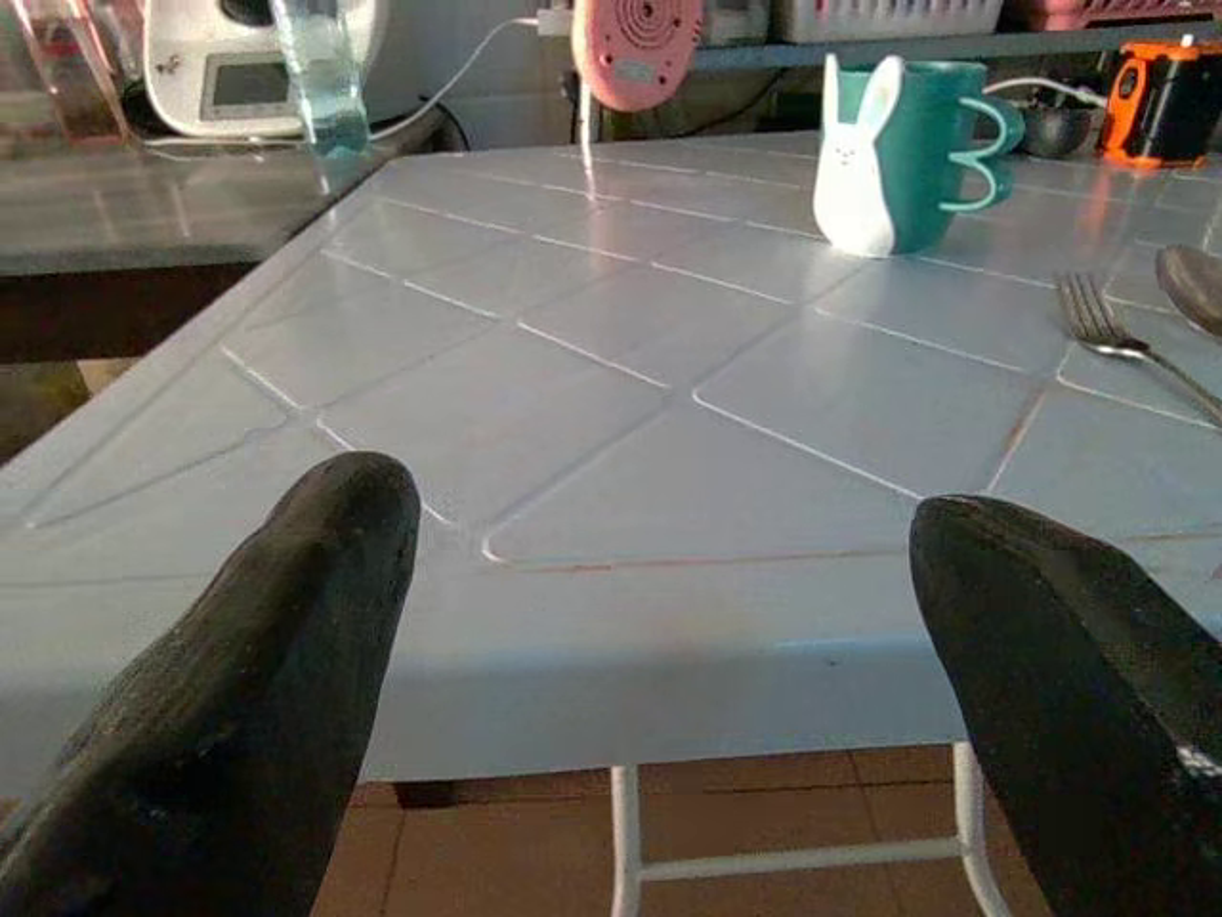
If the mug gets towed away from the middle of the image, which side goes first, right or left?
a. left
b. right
b
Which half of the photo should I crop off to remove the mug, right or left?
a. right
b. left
a
